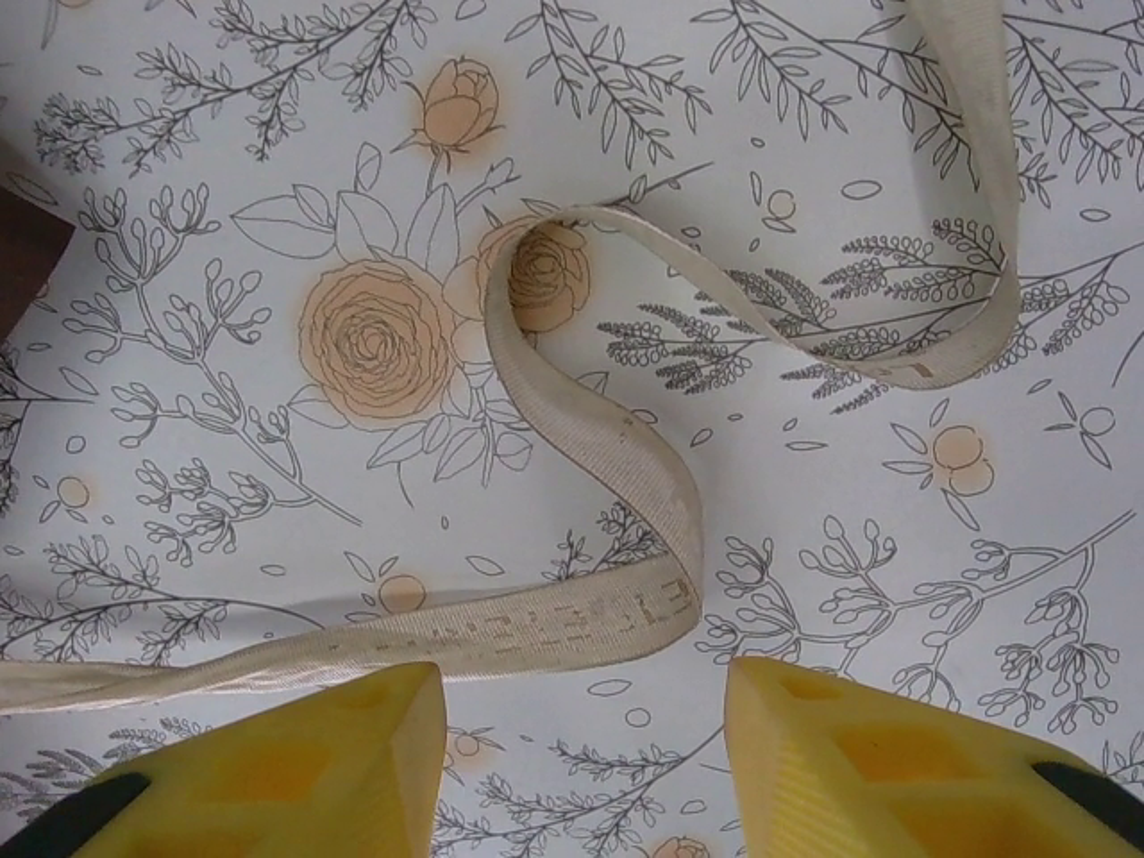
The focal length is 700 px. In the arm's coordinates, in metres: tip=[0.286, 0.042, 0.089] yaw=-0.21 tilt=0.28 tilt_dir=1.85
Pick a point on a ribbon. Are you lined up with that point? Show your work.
Ribbon: at (608, 449)
Spot straight below the gripper: (624, 514)
Offset right in the image ≈ -0.003 m
Offset up in the image ≈ 0.018 m
Image right, in the arm's axes = (cos(yaw), sin(yaw)) = (cos(-0.21), sin(-0.21)) = (0.978, -0.208)
Image up, in the arm's axes = (-sin(yaw), cos(yaw)) = (0.208, 0.978)
Move = offset right × image right + offset up × image up = -0.003 × (0.978, -0.208) + 0.018 × (0.208, 0.978) = (0.001, 0.018) m
Target = tip + move = (0.286, 0.042) + (0.001, 0.018) = (0.287, 0.060) m
Distance to move = √(0.001² + 0.018²) = 0.018 m
Lined up (within 0.02 m)? 0.018 < 0.02, so yes
